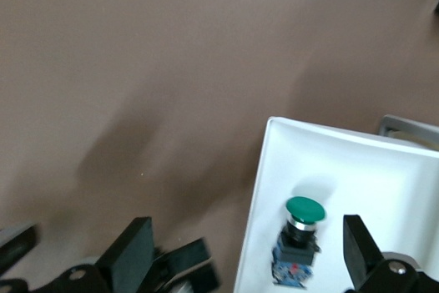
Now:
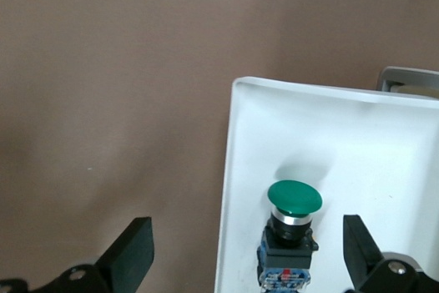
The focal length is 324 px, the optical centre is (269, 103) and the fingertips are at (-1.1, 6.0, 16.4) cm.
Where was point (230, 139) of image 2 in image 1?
[261, 162]
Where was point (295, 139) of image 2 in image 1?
[309, 166]
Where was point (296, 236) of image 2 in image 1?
[304, 239]
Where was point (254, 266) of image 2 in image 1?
[269, 263]
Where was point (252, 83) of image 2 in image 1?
[282, 122]
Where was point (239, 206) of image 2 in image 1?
[262, 214]
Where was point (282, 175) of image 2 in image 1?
[297, 192]
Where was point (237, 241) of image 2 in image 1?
[258, 242]
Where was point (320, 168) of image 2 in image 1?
[327, 190]
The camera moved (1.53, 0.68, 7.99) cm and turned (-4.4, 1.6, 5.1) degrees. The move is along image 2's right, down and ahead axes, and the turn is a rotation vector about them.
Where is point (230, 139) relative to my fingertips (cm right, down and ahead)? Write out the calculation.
Same point in image 1: (261, 162)
Lens distortion: small
Corrected for the turn = (261, 162) rotated by (4.4, -1.6, -5.1) degrees = (256, 138)
Disparity in x = 256 − 230 = 26 px
Pixels from centre = 256 − 269 = -13 px
Depth = (focal length × move right − pixels from centre × move ahead) / disparity = (324 × 1.53 − (-13) × 7.99) / 26 = (495.72 − (-103.87)) / 26 = 599.59 / 26 = 23.1 cm
Right of the camera = (x − centre x) × depth / focal length = (230 − 269) × 23.1 / 324 = -2.8 cm
Down from the camera = (y − centre y) × depth / focal length = (139 − 103) × 23.1 / 324 = 2.6 cm
Offset = (right, down, depth) − fingertips = (-2.8, 2.6, 23.1) − (-1.1, 6.0, 16.4) = (-1.7, -3.4, 6.7) cm
Would closing now pinch that exact spot? no
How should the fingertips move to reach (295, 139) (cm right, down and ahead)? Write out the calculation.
Same point in image 1: (309, 166)
Lens distortion: small
Corrected for the turn = (309, 166) rotated by (4.4, -1.6, -5.1) degrees = (304, 137)
Disparity in x = 304 − 295 = 9 px, too small to triangulate
Depth ≈ 23.7 cm
Right of the camera = (x − centre x) × depth / focal length = (295 − 269) × 23.7 / 324 = 1.9 cm
Down from the camera = (y − centre y) × depth / focal length = (139 − 103) × 23.7 / 324 = 2.6 cm
Offset = (right, down, depth) − fingertips = (1.9, 2.6, 23.7) − (-1.1, 6.0, 16.4) = (3.0, -3.4, 7.3) cm
Would closing now pinch that exact spot? no
